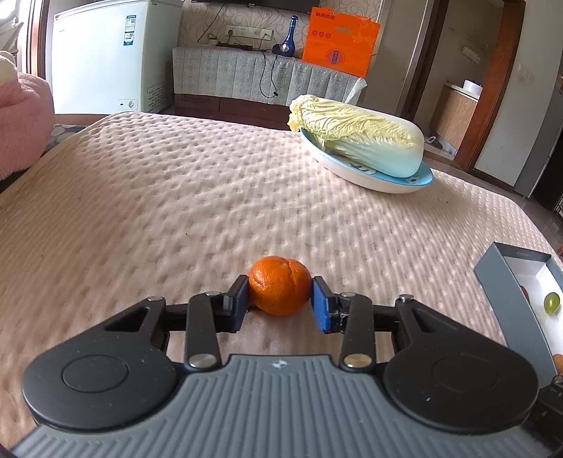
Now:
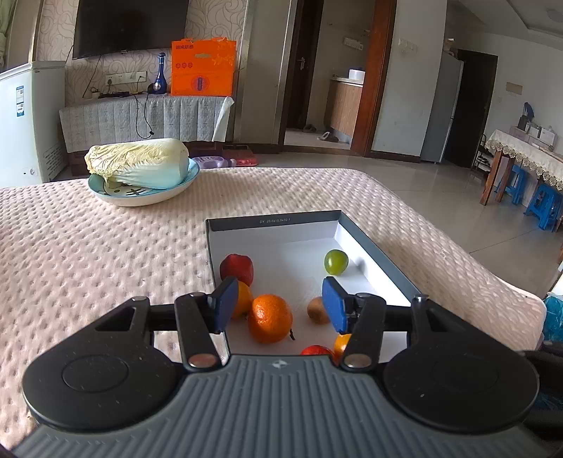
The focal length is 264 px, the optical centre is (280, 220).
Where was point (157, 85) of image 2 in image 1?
[285, 47]
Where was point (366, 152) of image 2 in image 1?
[469, 168]
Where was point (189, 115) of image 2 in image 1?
[319, 86]
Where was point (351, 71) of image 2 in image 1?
[466, 82]
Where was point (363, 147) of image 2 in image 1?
[467, 162]
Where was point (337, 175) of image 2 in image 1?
[506, 205]
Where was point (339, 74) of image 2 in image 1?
[453, 81]
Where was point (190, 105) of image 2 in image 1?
[322, 77]
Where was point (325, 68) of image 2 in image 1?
[441, 71]
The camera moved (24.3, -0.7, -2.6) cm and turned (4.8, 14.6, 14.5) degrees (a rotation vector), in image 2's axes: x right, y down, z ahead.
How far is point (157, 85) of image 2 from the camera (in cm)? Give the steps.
Match in image 1: (285, 47)
Lens distortion: too large to triangulate
Depth by eye ≈ 153.0 cm
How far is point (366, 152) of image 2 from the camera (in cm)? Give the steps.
Match in image 1: (469, 168)
Lens distortion: too large to triangulate
Depth by eye ≈ 258.0 cm
